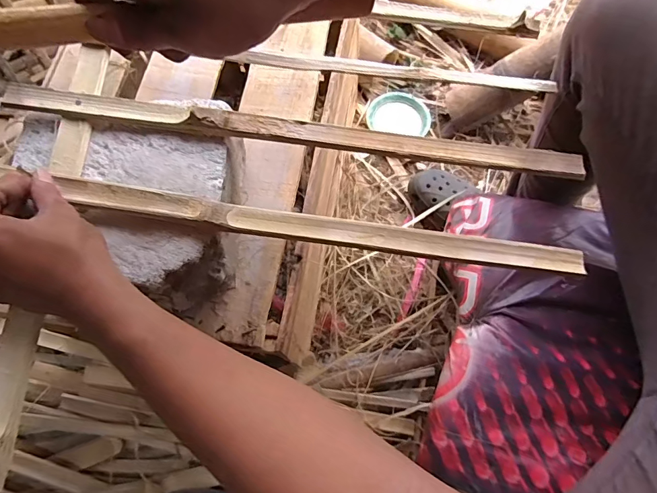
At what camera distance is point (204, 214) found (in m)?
0.35

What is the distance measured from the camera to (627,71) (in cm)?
38.5

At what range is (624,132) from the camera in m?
0.39

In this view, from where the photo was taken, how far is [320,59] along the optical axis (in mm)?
418

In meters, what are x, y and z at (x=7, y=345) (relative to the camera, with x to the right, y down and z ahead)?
(-0.239, 0.074, 0.309)

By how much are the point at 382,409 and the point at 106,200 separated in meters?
0.52

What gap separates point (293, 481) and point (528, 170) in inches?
12.69

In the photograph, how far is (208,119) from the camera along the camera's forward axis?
1.218 feet

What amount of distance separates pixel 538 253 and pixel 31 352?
41.5cm

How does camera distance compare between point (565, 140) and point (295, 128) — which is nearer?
point (295, 128)

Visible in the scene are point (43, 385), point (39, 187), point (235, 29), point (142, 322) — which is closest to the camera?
point (235, 29)

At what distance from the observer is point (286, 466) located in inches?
8.74

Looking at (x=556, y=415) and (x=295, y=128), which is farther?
(x=556, y=415)

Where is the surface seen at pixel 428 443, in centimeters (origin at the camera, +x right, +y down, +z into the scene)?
(10.9, 21.5, 44.2)

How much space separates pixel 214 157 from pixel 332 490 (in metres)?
0.29

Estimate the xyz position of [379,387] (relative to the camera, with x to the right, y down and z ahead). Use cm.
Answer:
(8.5, 23.4, 67.6)

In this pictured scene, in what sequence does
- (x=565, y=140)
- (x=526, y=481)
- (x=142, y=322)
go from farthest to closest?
1. (x=565, y=140)
2. (x=526, y=481)
3. (x=142, y=322)

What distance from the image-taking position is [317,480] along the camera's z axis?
21.9cm

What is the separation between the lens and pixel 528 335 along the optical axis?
0.48 metres

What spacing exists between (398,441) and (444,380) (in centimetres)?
23.2

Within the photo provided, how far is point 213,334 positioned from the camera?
410 mm

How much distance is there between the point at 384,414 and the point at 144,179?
504mm

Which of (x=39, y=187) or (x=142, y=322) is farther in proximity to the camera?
(x=39, y=187)
